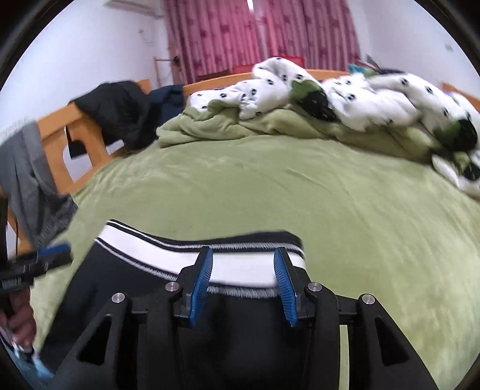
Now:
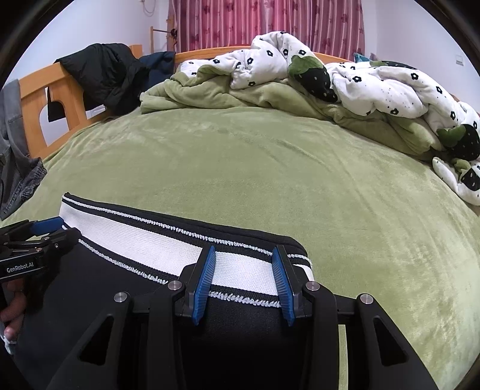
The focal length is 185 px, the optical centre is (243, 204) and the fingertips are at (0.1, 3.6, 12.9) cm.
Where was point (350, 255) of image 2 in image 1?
[344, 263]
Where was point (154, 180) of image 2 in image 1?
[187, 214]
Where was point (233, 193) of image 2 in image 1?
[252, 223]
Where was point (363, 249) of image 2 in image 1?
[356, 257]
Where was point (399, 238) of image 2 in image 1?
[391, 244]
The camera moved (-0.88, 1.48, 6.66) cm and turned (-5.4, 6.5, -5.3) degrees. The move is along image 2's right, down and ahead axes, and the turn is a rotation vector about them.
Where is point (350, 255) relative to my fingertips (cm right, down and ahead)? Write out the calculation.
Match in image 1: (344, 263)
Lens distortion: large, but it mostly cancels out here
Corrected for the turn = (344, 263) rotated by (5.4, -6.5, 5.3) degrees = (312, 249)
Shift in x = 312 - 350 = -38 px
Pixels from centre = 312 - 243 = 69 px
Depth = (focal length * move right - pixels from centre * move ahead) / shift = (185 * (-0.88) - 69 * 6.66) / (-38) = (-162.8 - 459.54) / (-38) = -622.34 / (-38) = 16.4 cm
Right of the camera ~ 11.1 cm
Down from the camera ~ 5.4 cm
Offset = (right, down, depth) - fingertips = (11.1, 5.4, 16.4) - (0.1, 3.6, 12.9) = (11.0, 1.8, 3.5) cm
Between the fingers? no
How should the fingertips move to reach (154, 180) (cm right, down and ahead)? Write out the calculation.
Match in image 1: (187, 214)
Lens distortion: too large to triangulate
Depth ~ 25.7 cm
Right of the camera ~ -13.5 cm
Down from the camera ~ -3.7 cm
Offset = (right, down, depth) - fingertips = (-13.5, -3.7, 25.7) - (0.1, 3.6, 12.9) = (-13.6, -7.3, 12.8) cm
Between the fingers? no
